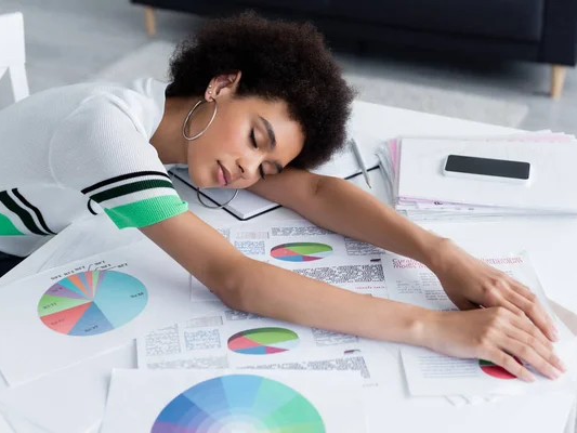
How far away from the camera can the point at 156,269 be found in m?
1.07

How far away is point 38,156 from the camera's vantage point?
1.15 metres

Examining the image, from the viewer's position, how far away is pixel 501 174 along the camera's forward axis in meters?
1.27

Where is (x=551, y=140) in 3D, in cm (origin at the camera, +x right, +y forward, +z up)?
(46, 138, 13)

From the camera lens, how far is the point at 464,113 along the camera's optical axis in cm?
268

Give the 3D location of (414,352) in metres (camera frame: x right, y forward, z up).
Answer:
(0.15, 0.92, -0.16)

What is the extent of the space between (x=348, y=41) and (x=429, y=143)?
2019 mm

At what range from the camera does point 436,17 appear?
2.83 meters

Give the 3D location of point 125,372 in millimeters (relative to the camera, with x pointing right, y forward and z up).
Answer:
(-181, 867, -173)

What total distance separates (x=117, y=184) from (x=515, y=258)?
56cm

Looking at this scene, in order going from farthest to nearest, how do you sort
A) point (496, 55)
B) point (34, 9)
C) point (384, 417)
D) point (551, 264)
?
point (34, 9)
point (496, 55)
point (551, 264)
point (384, 417)

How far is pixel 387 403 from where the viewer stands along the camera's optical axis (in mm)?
838

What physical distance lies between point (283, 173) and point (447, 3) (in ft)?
5.72

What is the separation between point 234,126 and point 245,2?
2058mm

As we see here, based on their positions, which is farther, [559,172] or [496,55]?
[496,55]

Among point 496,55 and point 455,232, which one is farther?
point 496,55

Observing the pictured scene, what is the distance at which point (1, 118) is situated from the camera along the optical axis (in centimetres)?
128

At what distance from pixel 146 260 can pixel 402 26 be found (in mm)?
2082

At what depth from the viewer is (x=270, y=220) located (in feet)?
4.01

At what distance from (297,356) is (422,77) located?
228 centimetres

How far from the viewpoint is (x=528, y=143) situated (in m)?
1.37

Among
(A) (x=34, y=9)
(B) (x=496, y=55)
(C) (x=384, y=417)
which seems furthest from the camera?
(A) (x=34, y=9)

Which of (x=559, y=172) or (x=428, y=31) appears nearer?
(x=559, y=172)
